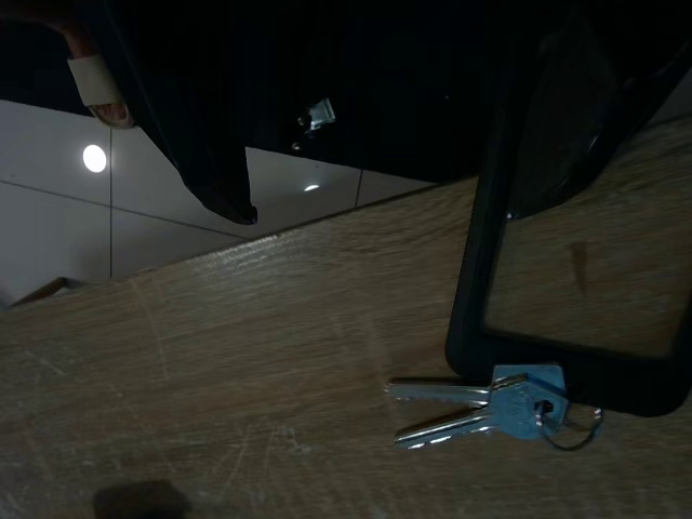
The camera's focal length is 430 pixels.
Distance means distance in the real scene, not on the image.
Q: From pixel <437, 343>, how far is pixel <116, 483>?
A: Approx. 20.4 cm.
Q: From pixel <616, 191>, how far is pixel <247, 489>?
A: Approx. 19.6 cm.
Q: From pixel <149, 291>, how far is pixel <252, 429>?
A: Approx. 7.6 cm.
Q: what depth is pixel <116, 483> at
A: Approx. 23.6 cm.
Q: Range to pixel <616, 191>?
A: Approx. 11.7 cm.
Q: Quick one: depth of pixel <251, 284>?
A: Approx. 16.9 cm.
